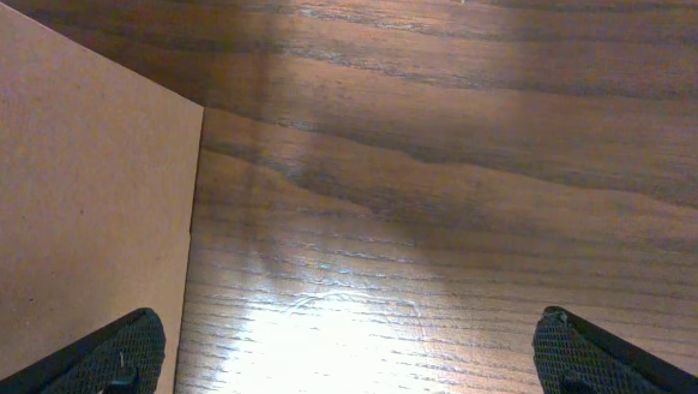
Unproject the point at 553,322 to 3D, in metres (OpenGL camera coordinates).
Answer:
(0.044, -0.027, -0.084)

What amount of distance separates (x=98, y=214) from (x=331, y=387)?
94 millimetres

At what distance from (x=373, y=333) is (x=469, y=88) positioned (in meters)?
0.090

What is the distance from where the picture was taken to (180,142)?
0.416 feet

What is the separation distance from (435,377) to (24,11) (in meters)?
0.204

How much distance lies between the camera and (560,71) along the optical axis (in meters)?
0.130

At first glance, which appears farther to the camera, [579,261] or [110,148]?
[579,261]

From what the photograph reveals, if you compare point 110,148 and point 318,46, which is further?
point 318,46

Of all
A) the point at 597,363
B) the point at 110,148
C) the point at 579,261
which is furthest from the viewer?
the point at 579,261

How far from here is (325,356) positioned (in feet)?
0.447

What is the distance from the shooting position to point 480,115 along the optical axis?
0.132 m

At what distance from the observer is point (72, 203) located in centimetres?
8.3

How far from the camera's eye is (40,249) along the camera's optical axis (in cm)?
7.7

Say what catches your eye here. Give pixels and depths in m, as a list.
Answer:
- container wall (71, 187): 0.083 m

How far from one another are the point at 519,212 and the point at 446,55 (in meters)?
0.058

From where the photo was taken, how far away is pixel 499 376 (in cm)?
13.1

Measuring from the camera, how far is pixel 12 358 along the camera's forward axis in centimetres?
7.3

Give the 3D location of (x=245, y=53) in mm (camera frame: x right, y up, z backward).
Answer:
(-37, 51, -139)
